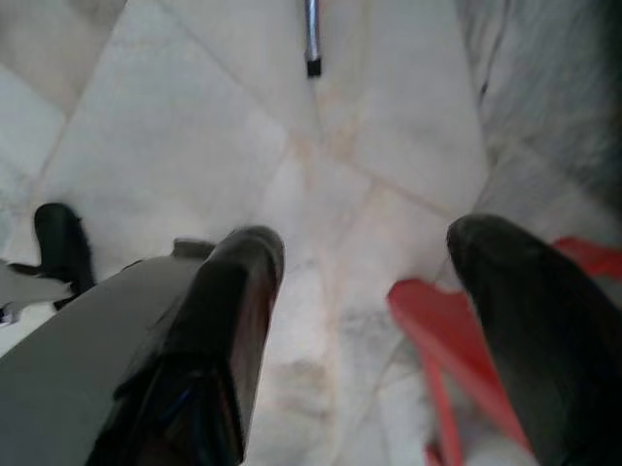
Where in the image do you see the floor, and how far from the camera (in millimeters)? If something is missing from the image, reply 'not visible'. (194, 127), 616 millimetres
Tell me how far it is between point (531, 198) and point (22, 158). 819 millimetres
Range to point (440, 198)? 646 millimetres
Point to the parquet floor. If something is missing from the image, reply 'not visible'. not visible
